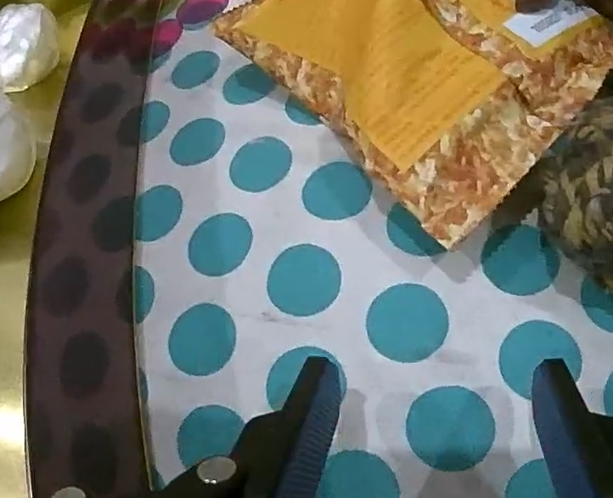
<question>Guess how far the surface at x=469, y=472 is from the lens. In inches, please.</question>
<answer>Approximately 5.1 in.</answer>
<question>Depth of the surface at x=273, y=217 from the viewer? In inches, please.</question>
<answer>It's roughly 7.2 in from the lens.</answer>
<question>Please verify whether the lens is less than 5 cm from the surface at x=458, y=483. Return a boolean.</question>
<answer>false</answer>
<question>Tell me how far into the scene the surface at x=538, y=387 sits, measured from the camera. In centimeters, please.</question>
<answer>It's about 10.6 cm away.</answer>
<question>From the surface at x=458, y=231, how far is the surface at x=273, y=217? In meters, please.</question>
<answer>0.069 m or so.</answer>
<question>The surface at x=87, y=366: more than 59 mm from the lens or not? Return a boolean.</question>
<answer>true</answer>
